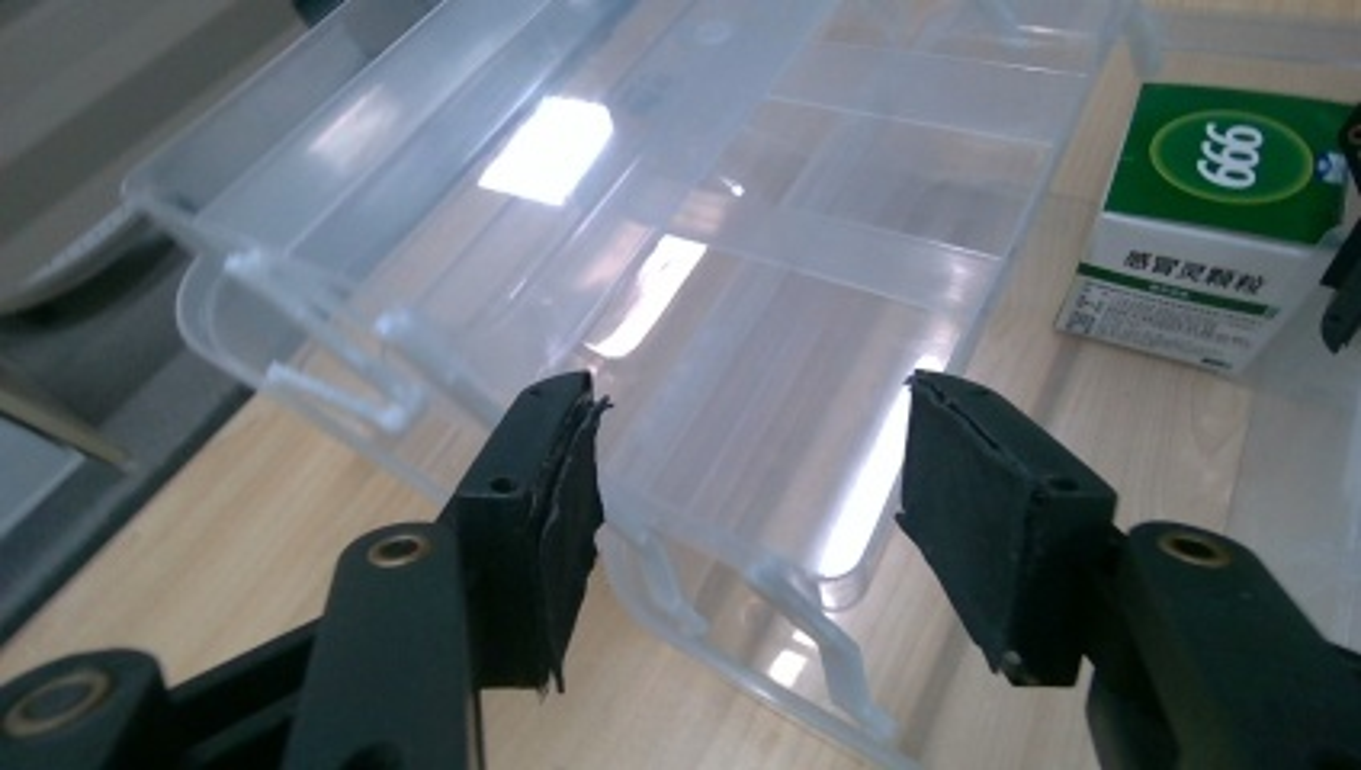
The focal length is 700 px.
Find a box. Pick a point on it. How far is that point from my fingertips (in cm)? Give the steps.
Where the fingertips would meet: pixel (740, 430), depth: about 11.4 cm
Box: pixel (1202, 264), depth: about 26.3 cm
Ahead = object depth - fingertip depth = 26.3 - 11.4 = 14.9 cm
Right of the fingertips: about 18.8 cm
Down from the fingertips: about -5.3 cm
Straight-line distance = sqrt(ahead^2 + right^2 + down^2) = sqrt(14.9^2 + 18.8^2 + (-5.3)^2) = 24.6 cm
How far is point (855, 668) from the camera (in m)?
0.267
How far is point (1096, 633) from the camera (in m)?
0.073
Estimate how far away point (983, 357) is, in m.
0.333
